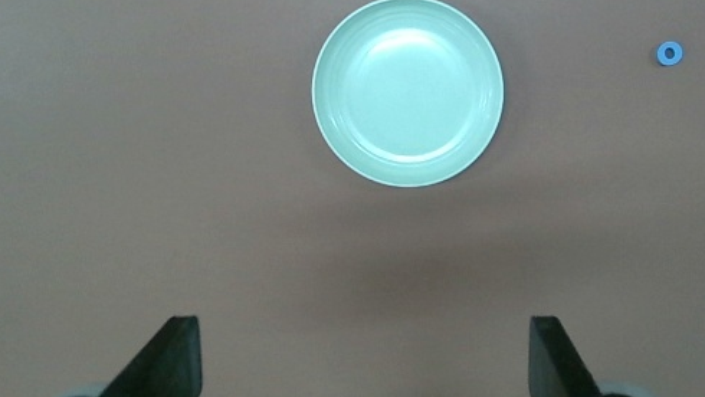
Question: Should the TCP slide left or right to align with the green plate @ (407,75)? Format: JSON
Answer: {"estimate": "right"}

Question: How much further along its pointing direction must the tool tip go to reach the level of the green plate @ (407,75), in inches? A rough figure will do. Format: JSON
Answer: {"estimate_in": 17}

